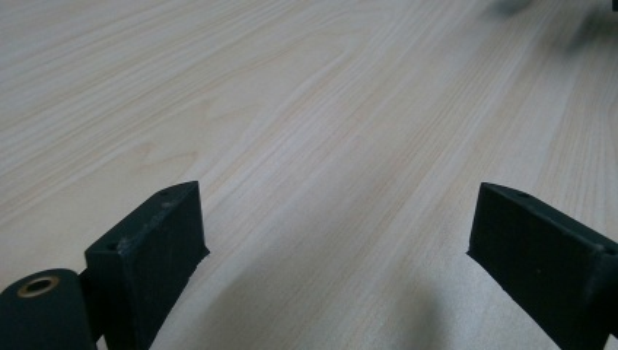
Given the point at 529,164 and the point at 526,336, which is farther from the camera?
the point at 529,164

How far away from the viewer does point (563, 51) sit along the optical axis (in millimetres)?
202

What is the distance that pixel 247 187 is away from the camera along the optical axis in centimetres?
13.5

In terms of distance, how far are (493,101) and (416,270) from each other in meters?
0.113

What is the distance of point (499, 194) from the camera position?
0.082 m

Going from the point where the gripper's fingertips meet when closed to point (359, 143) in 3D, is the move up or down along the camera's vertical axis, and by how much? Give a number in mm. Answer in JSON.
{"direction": "up", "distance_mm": 22}

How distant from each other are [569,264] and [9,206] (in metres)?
0.185

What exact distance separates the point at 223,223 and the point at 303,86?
90 mm

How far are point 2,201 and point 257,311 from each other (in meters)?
0.115

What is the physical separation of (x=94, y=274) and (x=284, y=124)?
4.37 inches

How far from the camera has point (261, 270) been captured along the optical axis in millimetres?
113

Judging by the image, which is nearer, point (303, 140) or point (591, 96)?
point (303, 140)

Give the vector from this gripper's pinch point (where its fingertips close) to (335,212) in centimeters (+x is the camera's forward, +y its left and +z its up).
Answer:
(1.5, -0.1, -0.7)

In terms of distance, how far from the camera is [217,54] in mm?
192

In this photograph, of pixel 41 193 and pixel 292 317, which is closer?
pixel 292 317

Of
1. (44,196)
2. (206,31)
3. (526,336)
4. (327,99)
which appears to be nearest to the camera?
(526,336)

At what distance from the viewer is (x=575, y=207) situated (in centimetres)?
13.2

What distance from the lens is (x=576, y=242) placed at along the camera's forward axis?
63 mm

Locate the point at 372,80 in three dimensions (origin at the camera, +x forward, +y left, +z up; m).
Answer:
(0.180, -0.036, 0.054)

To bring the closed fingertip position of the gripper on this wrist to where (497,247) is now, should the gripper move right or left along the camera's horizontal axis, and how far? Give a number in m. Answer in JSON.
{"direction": "right", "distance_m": 0.041}

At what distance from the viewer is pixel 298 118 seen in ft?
0.525

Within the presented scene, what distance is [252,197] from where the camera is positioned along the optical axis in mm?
131

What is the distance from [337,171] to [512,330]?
0.277 ft

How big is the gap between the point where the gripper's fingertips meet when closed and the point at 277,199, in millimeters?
29

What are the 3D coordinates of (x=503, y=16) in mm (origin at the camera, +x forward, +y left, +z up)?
(228, -141, 115)

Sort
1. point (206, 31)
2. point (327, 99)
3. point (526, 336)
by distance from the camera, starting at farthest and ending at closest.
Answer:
1. point (206, 31)
2. point (327, 99)
3. point (526, 336)

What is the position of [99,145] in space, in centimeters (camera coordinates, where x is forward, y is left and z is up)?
(14.7, 9.8, 1.4)
